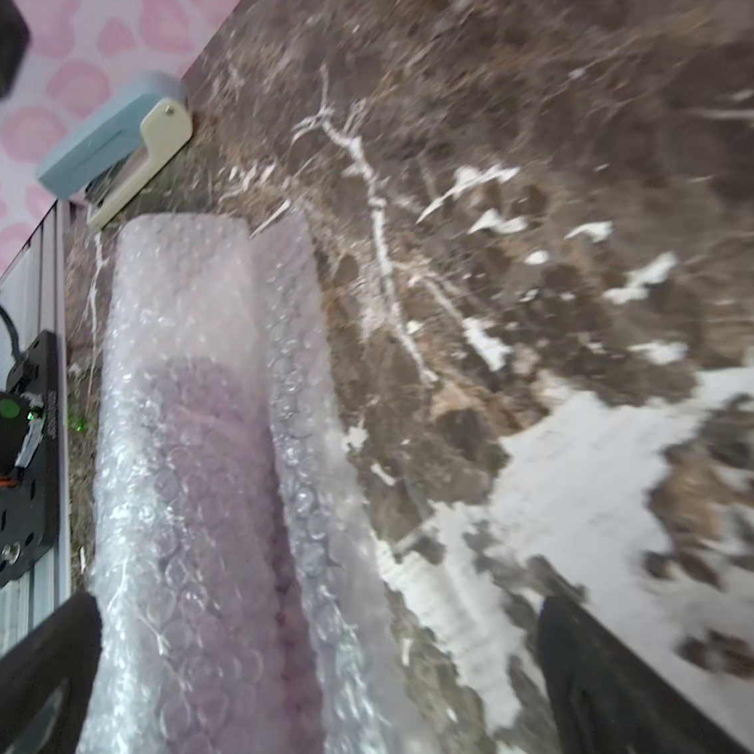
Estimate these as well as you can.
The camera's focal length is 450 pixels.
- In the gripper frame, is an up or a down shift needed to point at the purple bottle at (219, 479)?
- Down
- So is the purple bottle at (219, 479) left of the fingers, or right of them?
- Left
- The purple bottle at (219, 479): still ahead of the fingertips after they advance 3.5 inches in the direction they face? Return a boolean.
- False
